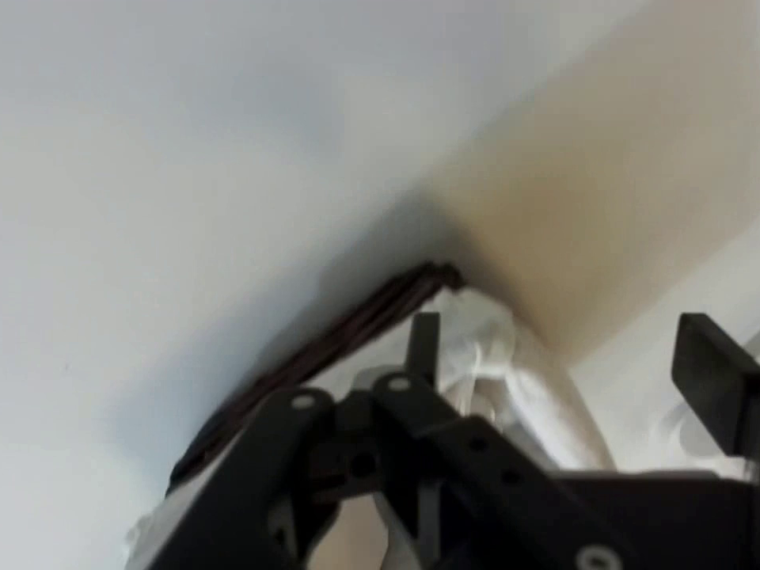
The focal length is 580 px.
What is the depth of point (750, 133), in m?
0.301
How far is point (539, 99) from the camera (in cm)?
25.6
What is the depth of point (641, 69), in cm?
26.4
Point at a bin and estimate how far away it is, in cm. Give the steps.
Position in the image: (319, 347)
Edges: (185, 452), (450, 265)
Apparent size = sqrt((450 - 185)^2 + (452 - 265)^2) = 324 px
Actual size: about 15.2 cm
Distance from the camera = focal length * actual size / apparent size = 580 * 15.2 / 324 = 27.2 cm
